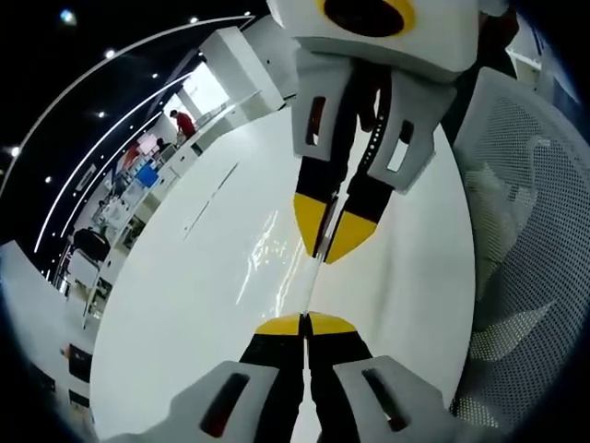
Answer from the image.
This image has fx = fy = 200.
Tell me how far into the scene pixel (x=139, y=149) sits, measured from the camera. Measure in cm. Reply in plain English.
Measured from the camera, pixel (x=139, y=149) is 391.8 centimeters away.
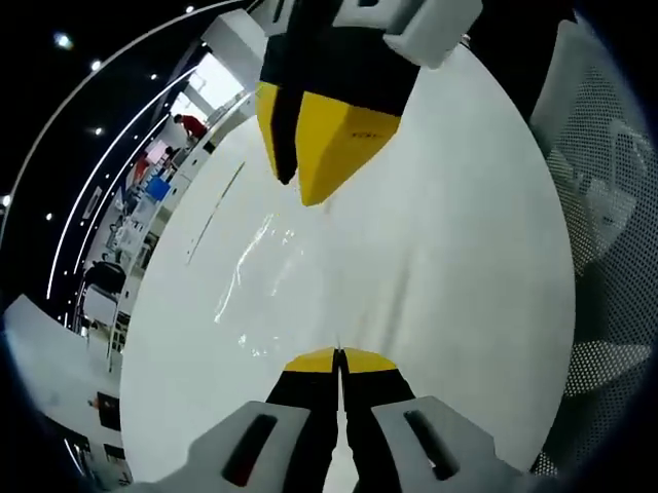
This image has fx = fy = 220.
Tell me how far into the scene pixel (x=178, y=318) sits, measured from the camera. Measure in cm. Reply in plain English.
Measured from the camera, pixel (x=178, y=318) is 32.5 centimeters away.
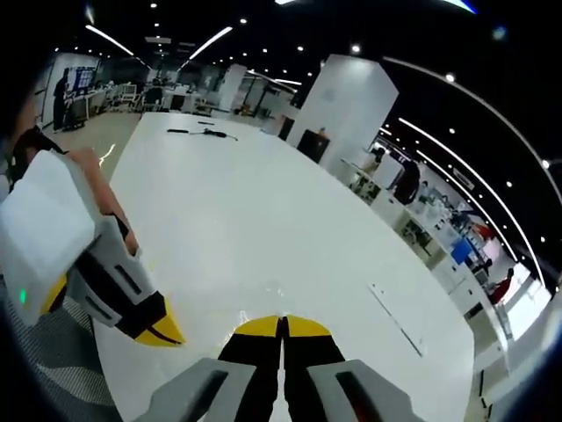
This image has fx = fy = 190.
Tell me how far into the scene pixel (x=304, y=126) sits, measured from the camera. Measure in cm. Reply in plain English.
Measured from the camera, pixel (x=304, y=126) is 242.7 centimeters away.
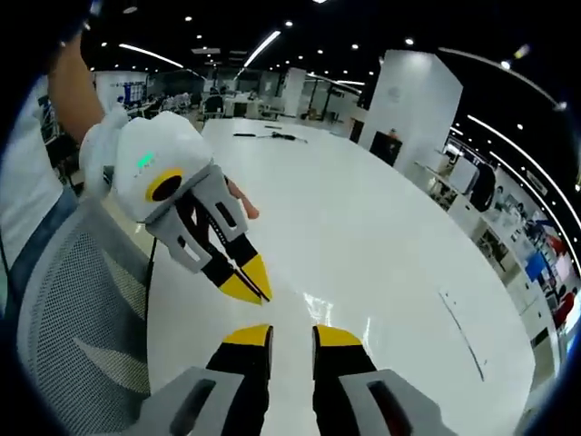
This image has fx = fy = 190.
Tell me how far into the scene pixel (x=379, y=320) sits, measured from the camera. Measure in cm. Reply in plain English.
Measured from the camera, pixel (x=379, y=320) is 27.5 centimeters away.
